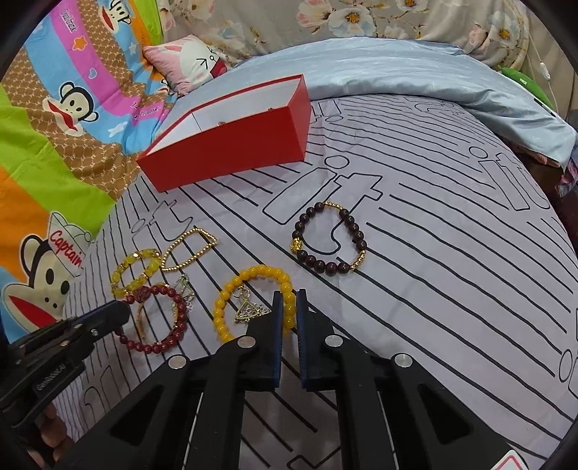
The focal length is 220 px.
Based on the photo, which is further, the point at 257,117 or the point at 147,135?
the point at 147,135

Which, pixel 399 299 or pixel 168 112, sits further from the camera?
pixel 168 112

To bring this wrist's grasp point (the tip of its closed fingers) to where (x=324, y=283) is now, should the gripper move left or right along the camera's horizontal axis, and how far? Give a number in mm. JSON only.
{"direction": "right", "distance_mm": 22}

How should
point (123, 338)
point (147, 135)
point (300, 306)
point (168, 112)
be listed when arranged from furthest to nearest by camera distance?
point (168, 112) → point (147, 135) → point (123, 338) → point (300, 306)

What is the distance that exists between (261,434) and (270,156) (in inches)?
9.77

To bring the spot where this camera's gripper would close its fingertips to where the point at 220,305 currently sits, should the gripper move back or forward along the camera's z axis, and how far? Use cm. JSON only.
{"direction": "forward", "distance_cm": 2.3}

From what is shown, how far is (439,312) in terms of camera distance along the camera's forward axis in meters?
0.110

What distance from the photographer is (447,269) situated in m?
0.122

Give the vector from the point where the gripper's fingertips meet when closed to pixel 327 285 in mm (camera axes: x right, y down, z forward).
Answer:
(24, -9, 15)

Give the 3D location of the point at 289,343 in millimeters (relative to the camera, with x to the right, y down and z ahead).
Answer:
(0, 61, 128)

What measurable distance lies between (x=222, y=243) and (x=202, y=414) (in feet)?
0.518

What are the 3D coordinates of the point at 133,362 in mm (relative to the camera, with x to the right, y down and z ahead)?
(-137, 104, 140)

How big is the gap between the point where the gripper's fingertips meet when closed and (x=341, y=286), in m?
0.035

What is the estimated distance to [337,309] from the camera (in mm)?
132

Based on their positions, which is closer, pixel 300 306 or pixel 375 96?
pixel 300 306

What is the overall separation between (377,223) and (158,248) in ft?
0.712

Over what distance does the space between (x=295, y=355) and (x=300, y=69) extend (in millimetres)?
602

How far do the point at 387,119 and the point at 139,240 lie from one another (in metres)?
0.360

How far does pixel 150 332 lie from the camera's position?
6.15 inches

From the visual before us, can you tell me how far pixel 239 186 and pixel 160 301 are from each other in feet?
0.472

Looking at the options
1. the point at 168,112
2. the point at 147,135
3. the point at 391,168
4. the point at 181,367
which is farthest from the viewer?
the point at 168,112

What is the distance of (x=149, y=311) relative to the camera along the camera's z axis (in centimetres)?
16.9

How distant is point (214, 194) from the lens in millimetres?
239

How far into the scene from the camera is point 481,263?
0.376 ft

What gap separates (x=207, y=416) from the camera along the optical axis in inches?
1.72

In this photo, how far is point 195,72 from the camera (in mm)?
702

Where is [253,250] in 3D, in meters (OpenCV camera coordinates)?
(-0.029, 0.006, 0.178)
